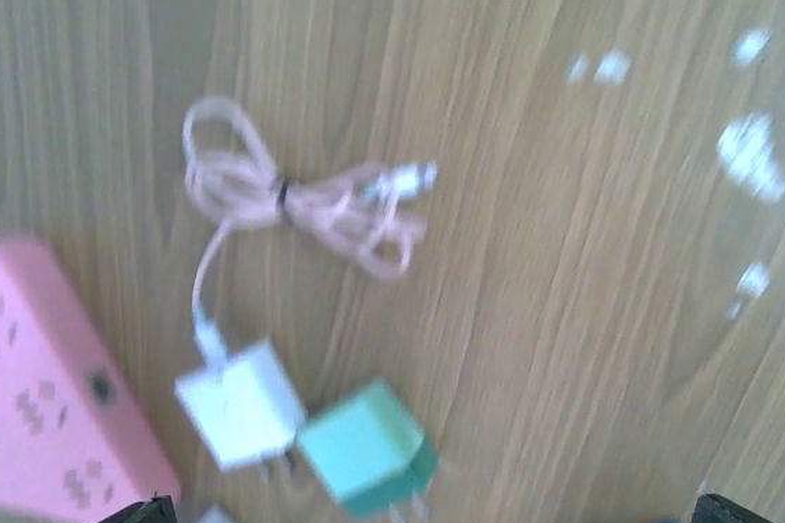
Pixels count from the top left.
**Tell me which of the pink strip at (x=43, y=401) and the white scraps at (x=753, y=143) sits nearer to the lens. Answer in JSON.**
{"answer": "white scraps"}

